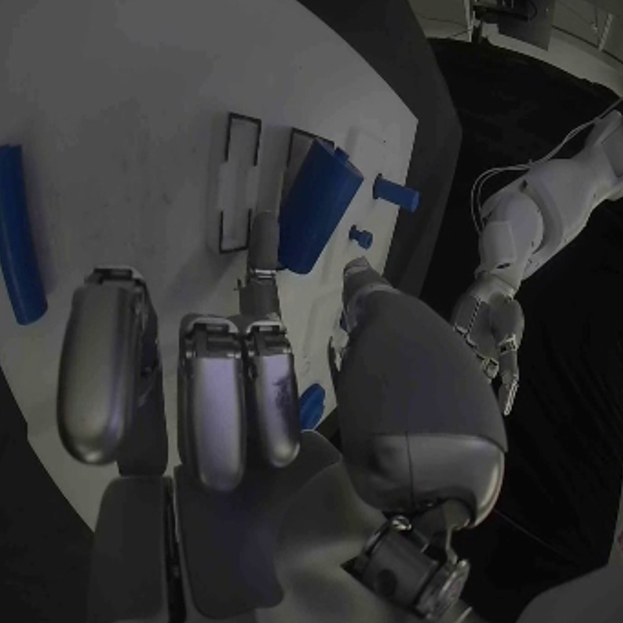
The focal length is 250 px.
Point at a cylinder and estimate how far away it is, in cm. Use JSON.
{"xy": [327, 181], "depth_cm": 12.0}
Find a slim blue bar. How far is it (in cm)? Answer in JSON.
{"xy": [386, 190], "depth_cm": 21.7}
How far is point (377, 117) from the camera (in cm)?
20.3
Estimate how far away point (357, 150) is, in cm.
18.9
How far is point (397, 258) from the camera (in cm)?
38.8
